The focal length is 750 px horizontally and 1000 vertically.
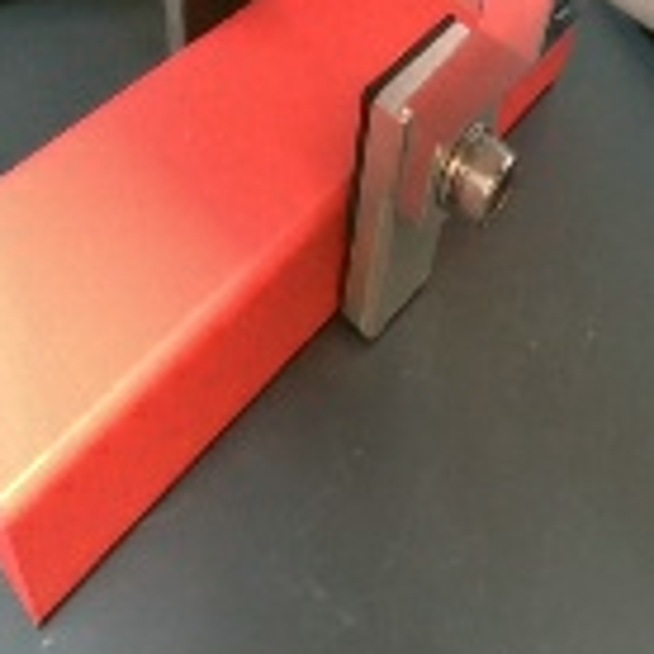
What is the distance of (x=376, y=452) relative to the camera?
0.129m

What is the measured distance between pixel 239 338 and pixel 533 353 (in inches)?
2.40

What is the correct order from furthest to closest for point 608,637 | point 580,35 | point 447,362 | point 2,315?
point 580,35
point 447,362
point 608,637
point 2,315

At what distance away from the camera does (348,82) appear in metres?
0.133

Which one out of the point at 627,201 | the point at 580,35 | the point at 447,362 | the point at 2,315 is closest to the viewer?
the point at 2,315

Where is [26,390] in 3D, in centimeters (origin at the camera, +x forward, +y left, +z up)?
(9.3, 3.9, -0.6)

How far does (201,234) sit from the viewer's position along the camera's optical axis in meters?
0.110

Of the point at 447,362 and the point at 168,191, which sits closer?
the point at 168,191

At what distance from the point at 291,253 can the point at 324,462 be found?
0.029 metres

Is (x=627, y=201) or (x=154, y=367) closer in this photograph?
(x=154, y=367)

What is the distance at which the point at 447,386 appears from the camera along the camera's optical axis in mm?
138

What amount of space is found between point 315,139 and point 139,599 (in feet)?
0.204

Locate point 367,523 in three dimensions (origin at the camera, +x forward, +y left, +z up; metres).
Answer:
(0.122, -0.006, -0.024)

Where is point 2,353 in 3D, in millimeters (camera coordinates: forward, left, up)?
(95, 43, -3)

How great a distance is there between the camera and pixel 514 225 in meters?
0.160

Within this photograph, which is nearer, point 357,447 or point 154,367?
point 154,367

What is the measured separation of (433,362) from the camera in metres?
0.140

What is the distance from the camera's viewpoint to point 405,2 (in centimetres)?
14.7

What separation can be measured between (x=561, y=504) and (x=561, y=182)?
0.204 ft

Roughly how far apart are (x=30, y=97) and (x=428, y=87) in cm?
9.7

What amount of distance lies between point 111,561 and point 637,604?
83mm

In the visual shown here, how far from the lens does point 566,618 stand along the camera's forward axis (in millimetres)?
119

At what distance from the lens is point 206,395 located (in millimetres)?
113
